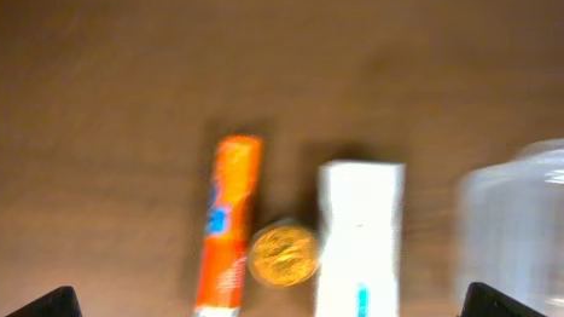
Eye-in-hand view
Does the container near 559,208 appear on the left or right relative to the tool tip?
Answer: Right.
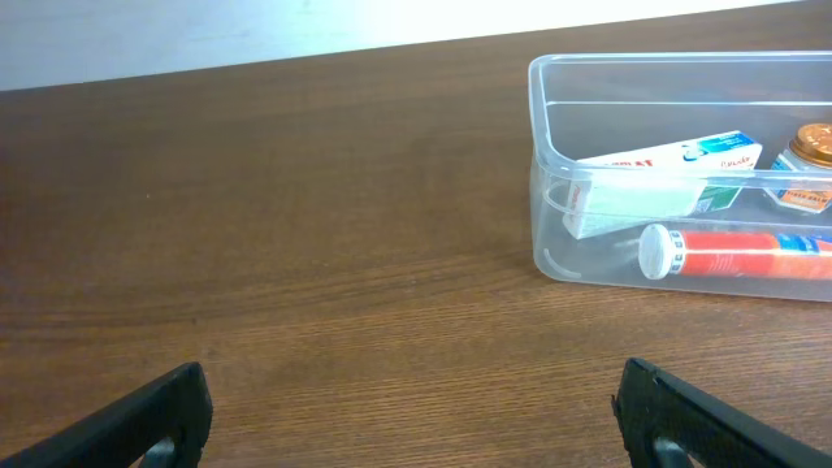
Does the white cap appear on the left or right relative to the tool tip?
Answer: Right.
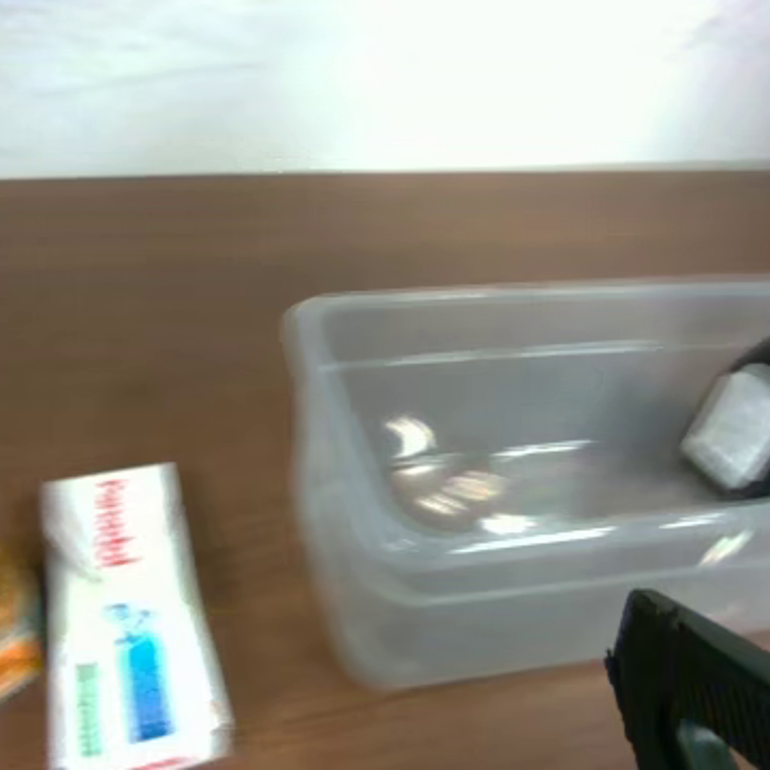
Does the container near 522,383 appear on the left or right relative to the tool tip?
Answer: Right.
